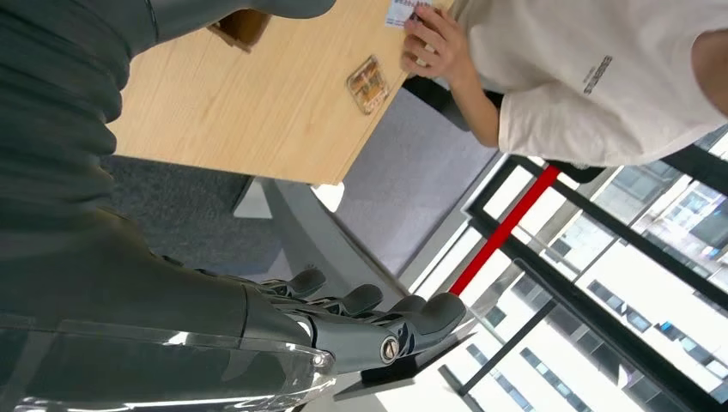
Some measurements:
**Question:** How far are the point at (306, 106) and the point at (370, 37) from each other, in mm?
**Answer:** 132 mm

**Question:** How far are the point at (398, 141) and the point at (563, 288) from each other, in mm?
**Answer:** 2103 mm

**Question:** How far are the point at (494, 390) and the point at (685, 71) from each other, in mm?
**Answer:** 3858 mm

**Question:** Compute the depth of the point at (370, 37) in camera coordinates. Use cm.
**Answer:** 51.9 cm

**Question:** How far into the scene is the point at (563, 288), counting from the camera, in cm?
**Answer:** 321.1 cm

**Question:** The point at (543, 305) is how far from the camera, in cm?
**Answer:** 355.1 cm

